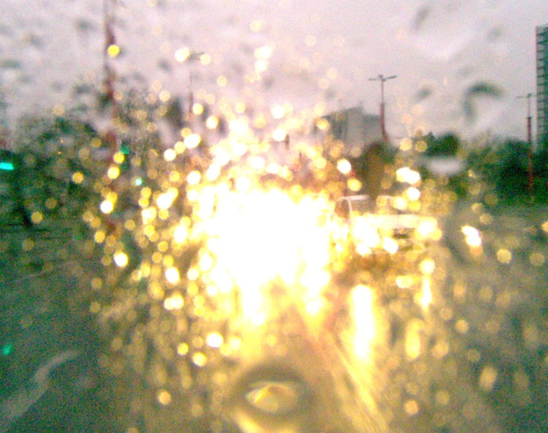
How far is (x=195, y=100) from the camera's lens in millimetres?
36343

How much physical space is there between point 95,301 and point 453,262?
7.79 metres

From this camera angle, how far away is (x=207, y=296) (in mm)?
7810

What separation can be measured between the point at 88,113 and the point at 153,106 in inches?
398

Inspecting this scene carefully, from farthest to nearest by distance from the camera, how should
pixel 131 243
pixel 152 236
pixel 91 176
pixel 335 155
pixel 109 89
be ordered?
pixel 91 176
pixel 335 155
pixel 152 236
pixel 131 243
pixel 109 89

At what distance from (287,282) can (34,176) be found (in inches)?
1581

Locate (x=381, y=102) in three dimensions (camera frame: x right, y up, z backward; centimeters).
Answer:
(995, 1080, -4529)

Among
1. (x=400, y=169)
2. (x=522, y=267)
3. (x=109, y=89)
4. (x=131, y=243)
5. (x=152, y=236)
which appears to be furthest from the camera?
(x=400, y=169)

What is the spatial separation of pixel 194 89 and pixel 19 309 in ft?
103

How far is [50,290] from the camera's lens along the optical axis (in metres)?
8.43

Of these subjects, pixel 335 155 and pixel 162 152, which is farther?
pixel 162 152

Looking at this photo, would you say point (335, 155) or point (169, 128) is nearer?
point (335, 155)

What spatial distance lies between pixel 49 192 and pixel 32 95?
33.8 m

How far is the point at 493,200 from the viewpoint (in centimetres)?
7418

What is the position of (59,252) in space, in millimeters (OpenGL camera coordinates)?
(-6730, -1104, -14448)

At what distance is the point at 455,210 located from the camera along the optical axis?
3812 cm

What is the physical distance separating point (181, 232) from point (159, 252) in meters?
7.64

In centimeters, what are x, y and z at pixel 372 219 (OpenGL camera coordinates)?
(245, -5, -1231)

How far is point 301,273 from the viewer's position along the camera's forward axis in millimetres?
10204

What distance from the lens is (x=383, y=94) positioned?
4510 centimetres

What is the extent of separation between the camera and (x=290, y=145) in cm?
3702

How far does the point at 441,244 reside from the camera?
49.6ft

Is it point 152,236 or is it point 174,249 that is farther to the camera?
point 152,236
